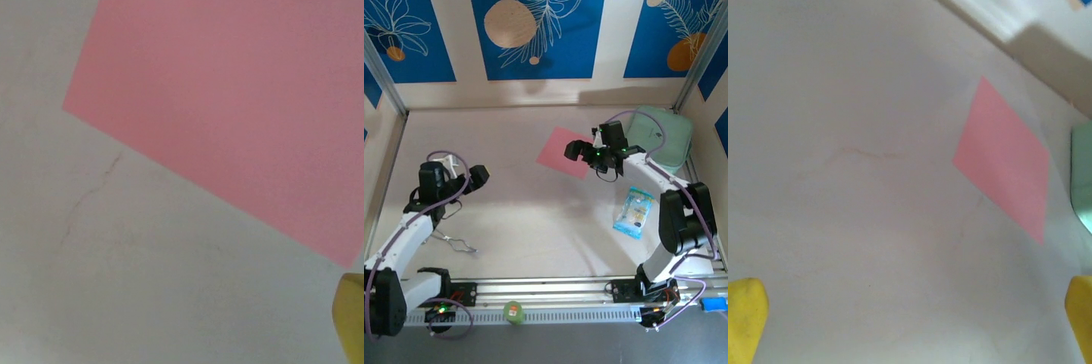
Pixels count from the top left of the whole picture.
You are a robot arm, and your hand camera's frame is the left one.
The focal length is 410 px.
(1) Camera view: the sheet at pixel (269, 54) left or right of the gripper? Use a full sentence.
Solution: Aligning the TCP with the sheet at pixel (269, 54) requires a shift to the right.
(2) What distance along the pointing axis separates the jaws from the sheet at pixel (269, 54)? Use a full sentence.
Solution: Depth-wise, along the approach, the sheet at pixel (269, 54) lies in front of the fingers by 0.129 m.
